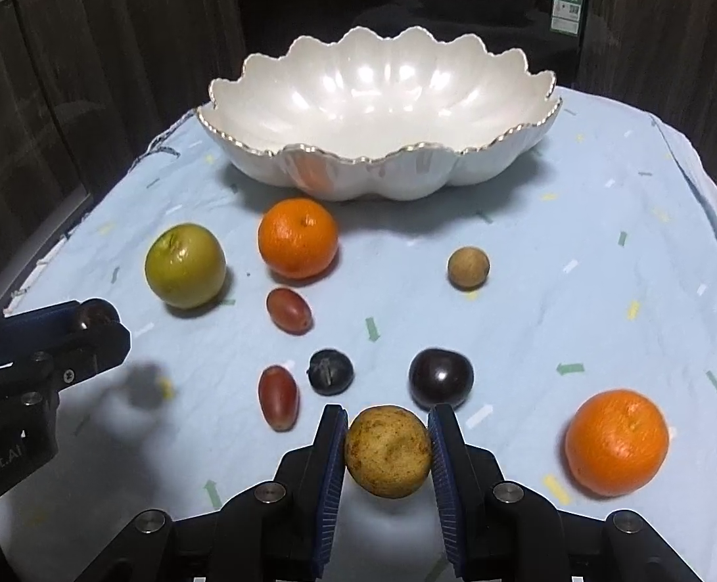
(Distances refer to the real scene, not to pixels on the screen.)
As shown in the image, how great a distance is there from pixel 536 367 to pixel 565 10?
1.810 feet

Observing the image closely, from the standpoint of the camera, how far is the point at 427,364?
16.4cm

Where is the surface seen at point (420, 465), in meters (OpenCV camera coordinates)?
(0.016, 0.046, 0.098)

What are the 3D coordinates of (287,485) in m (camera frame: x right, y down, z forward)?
(-0.015, 0.041, 0.077)

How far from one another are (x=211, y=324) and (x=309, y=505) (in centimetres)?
16.3

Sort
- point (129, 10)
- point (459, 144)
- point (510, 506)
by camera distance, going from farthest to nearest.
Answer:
point (129, 10) > point (459, 144) > point (510, 506)

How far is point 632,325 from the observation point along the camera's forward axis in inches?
7.15

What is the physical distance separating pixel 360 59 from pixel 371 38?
29mm

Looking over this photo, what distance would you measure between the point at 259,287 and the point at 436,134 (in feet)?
0.657

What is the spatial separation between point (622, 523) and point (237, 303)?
210 millimetres

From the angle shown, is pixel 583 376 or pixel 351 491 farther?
pixel 583 376

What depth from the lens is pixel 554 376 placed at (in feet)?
0.563

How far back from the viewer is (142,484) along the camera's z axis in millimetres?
154

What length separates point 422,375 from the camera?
163 mm

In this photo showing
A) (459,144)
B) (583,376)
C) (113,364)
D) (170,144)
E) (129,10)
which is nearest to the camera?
(113,364)

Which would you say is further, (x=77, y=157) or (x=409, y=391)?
(x=77, y=157)

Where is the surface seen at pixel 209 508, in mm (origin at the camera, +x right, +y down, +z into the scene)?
(-66, 92, 147)

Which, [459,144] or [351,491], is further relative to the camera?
[459,144]

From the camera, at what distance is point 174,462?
162 mm

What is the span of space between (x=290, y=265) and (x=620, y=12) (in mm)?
589

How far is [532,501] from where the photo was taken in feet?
0.218

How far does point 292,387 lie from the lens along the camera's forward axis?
6.80 inches

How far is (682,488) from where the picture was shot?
119 mm
